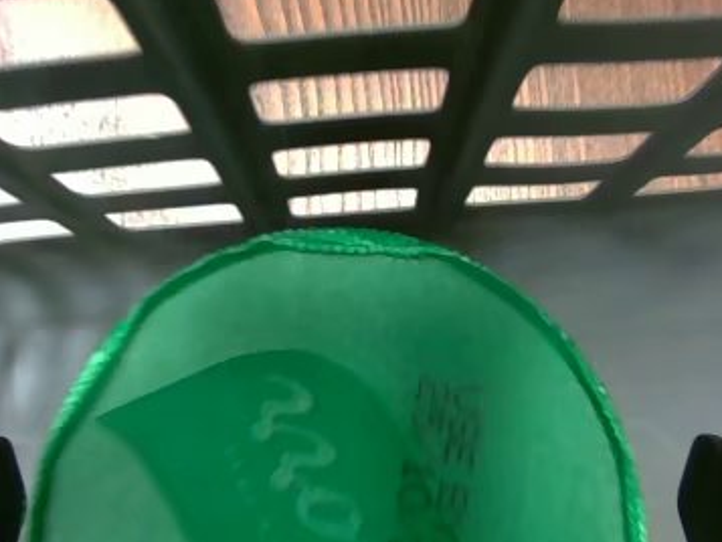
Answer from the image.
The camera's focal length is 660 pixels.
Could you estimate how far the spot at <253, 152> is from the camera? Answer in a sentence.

The spot at <253, 152> has a depth from the camera of 100 millimetres.

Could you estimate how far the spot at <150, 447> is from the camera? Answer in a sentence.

The spot at <150, 447> has a depth from the camera of 69 millimetres.

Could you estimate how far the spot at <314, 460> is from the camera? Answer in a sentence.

The spot at <314, 460> has a depth from the camera of 69 millimetres.

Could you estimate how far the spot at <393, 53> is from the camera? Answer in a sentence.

The spot at <393, 53> has a depth from the camera of 75 millimetres.

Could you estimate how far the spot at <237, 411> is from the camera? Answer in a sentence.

The spot at <237, 411> has a depth from the camera of 69 millimetres.

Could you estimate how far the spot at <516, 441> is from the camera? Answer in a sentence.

The spot at <516, 441> has a depth from the camera of 69 millimetres.

